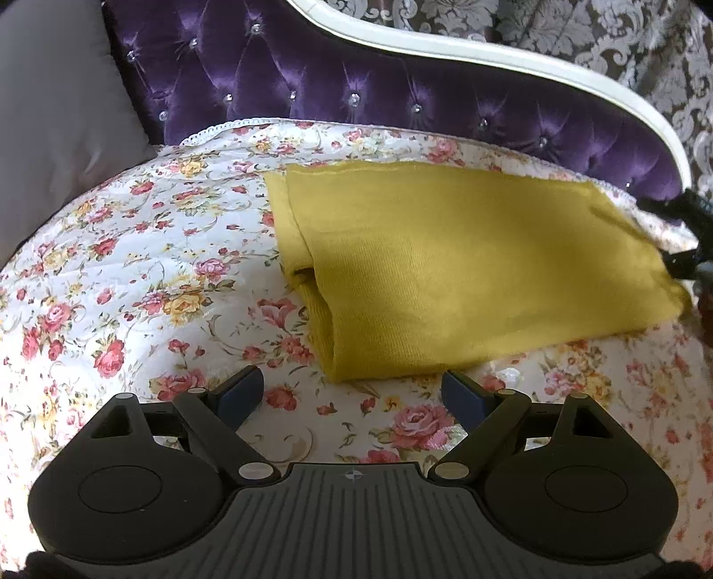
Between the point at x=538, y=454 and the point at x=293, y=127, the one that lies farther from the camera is the point at x=293, y=127.
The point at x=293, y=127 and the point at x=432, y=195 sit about 0.213 meters from each other.
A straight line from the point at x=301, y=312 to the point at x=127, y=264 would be 0.146 meters long.
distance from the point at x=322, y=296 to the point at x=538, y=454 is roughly 0.143 meters
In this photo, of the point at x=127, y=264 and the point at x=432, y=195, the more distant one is the point at x=432, y=195.
